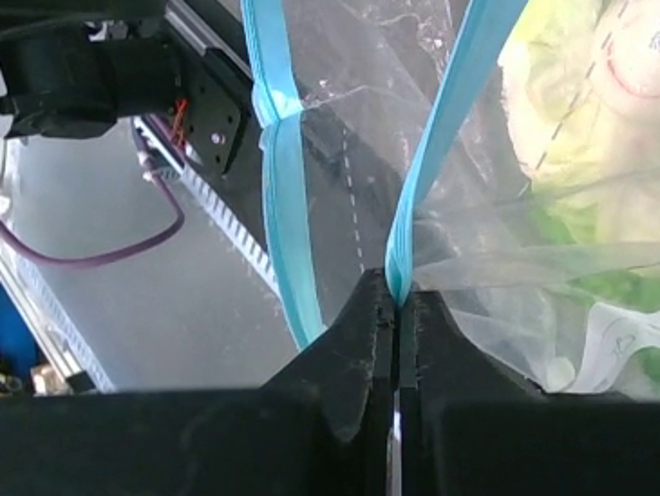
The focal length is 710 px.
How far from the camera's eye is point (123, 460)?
1.39 inches

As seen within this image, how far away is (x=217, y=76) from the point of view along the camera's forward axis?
0.558 metres

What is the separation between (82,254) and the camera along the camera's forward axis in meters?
0.840

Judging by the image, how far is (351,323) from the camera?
110 millimetres

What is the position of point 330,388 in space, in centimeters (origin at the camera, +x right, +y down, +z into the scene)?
(0.0, 1.6, 8.6)

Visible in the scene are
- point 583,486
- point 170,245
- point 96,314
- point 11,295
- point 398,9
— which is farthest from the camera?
point 11,295

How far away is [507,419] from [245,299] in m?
0.586

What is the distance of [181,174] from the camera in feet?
2.085

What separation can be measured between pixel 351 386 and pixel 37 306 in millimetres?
990

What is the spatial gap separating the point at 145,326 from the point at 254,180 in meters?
0.282

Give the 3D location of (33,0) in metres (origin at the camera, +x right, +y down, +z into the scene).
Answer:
(-0.073, -0.062, 0.182)

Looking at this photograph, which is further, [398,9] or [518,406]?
[398,9]

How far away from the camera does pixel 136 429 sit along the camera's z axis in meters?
0.036

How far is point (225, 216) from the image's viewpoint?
60.2cm

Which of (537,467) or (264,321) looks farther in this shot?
(264,321)

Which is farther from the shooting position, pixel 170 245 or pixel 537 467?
pixel 170 245

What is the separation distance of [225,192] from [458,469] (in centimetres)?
56.8

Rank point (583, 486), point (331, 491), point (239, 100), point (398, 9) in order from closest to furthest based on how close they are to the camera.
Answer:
1. point (583, 486)
2. point (331, 491)
3. point (398, 9)
4. point (239, 100)

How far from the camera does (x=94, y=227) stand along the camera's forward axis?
0.797 metres

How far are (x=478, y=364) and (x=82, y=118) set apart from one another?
1.613 ft

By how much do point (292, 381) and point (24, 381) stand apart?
12.343 feet

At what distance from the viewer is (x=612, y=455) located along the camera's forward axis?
33mm

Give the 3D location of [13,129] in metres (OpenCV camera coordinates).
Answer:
(-0.214, -0.082, 0.504)
